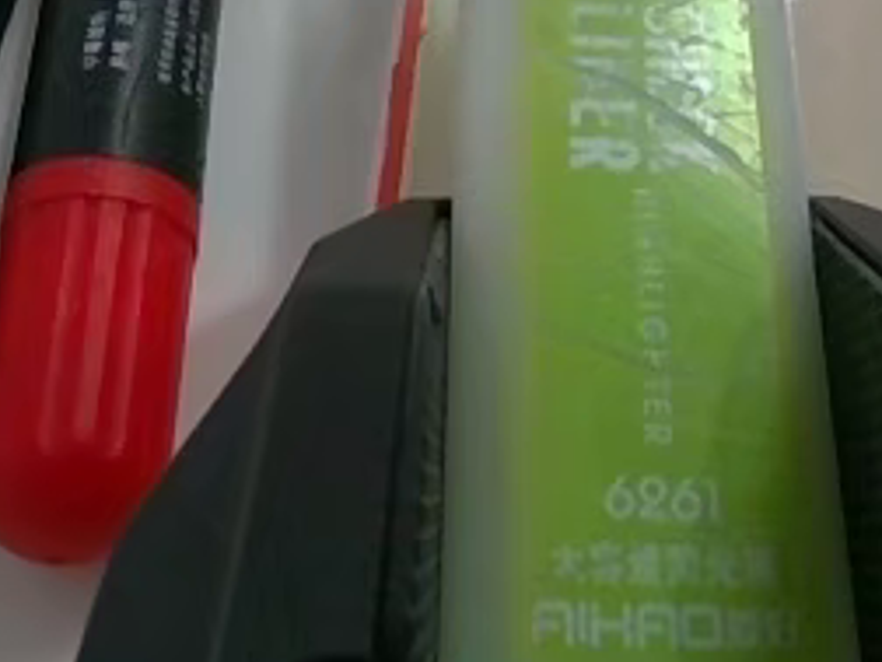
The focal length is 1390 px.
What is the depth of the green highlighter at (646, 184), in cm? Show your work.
Physical size ≈ 2.3 cm
Edges: (455, 180), (798, 188)
Size in pixels = sqrt((798 - 455)^2 + (188 - 180)^2) = 343 px
Distance from the camera = focal length * physical size / size in pixels = 1390 * 2.3 / 343 = 9.3 cm
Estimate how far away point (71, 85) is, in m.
0.129
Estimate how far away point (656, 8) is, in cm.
9.8
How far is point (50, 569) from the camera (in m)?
0.118
